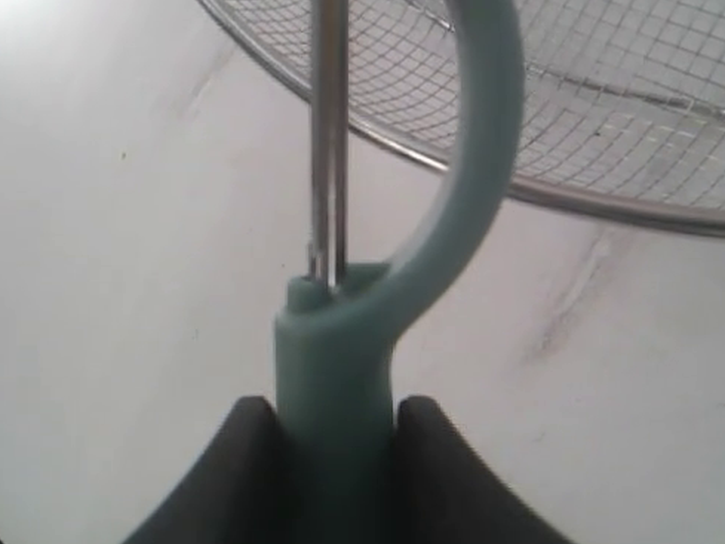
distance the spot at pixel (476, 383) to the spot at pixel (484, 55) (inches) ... 6.6
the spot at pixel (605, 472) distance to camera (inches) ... 9.2
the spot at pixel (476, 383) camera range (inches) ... 10.0
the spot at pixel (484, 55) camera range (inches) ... 4.0
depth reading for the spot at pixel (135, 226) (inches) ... 12.8
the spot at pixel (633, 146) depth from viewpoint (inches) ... 9.3
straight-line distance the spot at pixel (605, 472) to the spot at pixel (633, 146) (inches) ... 4.1
